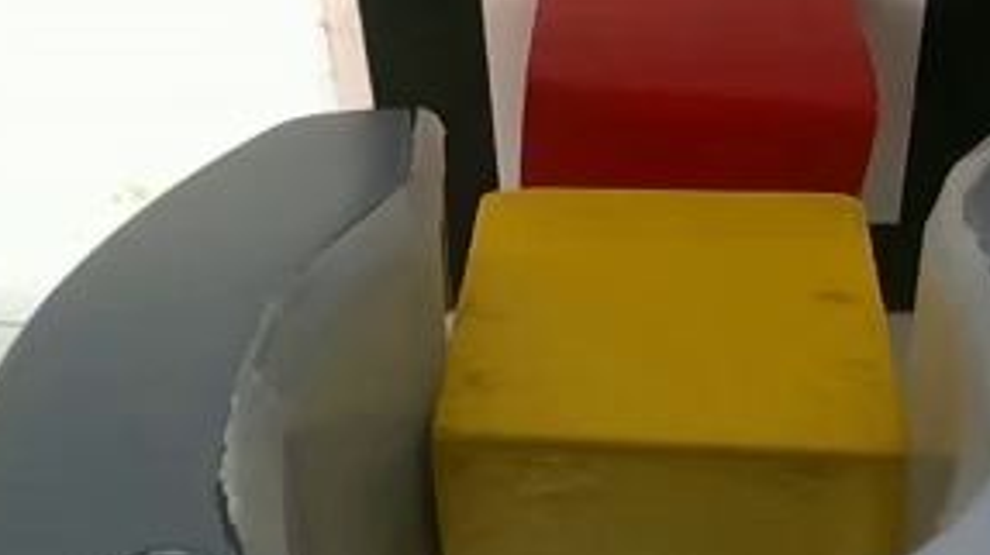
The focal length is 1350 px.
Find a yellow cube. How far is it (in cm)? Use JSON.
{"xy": [664, 415], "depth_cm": 11.4}
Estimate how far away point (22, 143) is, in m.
0.22
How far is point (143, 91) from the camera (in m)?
0.21
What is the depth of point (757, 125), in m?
0.15
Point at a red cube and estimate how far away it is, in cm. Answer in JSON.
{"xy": [698, 63], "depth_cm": 15.9}
